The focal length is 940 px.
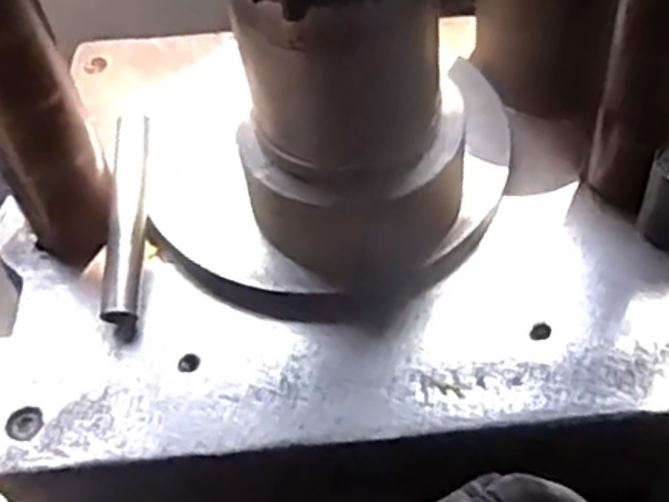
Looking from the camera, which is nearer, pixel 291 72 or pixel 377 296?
pixel 291 72

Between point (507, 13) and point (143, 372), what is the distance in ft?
1.175

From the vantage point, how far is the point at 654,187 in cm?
60.3

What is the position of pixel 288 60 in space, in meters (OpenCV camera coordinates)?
(-0.025, -0.103, 0.510)

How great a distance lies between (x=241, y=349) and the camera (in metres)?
0.622

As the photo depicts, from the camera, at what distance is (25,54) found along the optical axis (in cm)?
55.2

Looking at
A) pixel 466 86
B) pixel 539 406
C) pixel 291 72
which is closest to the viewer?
pixel 291 72

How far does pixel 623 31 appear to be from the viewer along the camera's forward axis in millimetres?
558

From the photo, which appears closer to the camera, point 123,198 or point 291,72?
point 291,72

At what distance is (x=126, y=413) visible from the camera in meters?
0.600

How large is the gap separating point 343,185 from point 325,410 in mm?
138

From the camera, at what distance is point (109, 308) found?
621 millimetres

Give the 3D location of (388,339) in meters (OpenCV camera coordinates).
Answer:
(0.035, 0.057, 0.615)

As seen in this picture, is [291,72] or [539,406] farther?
[539,406]

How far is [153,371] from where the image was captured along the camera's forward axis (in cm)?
61.6

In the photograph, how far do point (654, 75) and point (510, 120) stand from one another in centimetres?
15.3

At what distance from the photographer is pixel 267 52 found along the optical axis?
0.512m

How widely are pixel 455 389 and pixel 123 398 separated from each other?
0.206m

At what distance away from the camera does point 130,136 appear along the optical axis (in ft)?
2.215

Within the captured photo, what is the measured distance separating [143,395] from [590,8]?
37.3 cm

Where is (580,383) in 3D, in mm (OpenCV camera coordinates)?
(154, 83, 582)

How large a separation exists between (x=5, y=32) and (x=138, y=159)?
0.152m

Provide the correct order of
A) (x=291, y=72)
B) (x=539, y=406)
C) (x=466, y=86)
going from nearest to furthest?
(x=291, y=72)
(x=539, y=406)
(x=466, y=86)
